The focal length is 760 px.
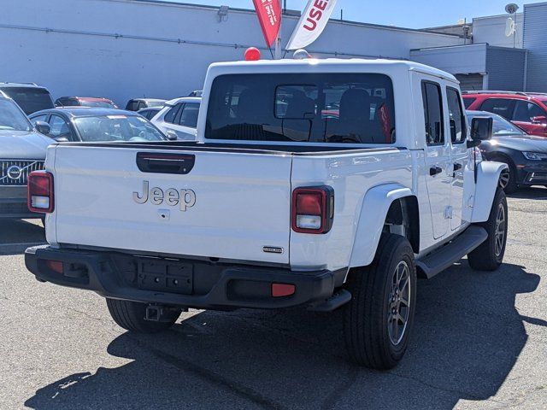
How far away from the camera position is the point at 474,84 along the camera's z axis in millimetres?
34188

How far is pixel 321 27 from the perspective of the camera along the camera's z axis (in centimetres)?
1905

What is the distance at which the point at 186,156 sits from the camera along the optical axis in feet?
14.2

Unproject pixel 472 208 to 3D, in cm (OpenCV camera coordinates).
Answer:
(193, 4, 737)

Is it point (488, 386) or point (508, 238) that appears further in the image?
point (508, 238)

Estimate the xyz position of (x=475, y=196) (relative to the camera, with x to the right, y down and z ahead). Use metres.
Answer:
(1.99, -0.08, 7.46)

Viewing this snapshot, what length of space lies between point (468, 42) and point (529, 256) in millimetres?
36227

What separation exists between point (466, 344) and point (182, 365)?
2.06m

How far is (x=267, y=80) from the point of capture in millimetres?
6129

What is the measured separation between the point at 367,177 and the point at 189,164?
1078 mm

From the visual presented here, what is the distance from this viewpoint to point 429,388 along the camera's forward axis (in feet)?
15.3

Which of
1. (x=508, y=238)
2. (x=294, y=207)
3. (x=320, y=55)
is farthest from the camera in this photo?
(x=320, y=55)

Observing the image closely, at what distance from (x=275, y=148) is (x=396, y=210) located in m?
1.19

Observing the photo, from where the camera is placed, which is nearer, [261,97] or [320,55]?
[261,97]

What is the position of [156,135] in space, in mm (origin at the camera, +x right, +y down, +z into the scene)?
(-1797, -1073, 11695)

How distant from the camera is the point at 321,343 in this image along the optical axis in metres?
5.47

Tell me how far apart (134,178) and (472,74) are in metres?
31.6

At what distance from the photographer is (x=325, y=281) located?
4.11 meters

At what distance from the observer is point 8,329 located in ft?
18.3

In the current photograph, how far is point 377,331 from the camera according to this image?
15.2 ft

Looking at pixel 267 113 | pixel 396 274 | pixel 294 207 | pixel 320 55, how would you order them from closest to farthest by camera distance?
pixel 294 207
pixel 396 274
pixel 267 113
pixel 320 55

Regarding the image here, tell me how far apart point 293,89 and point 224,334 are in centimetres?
199

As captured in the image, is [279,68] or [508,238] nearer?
[279,68]
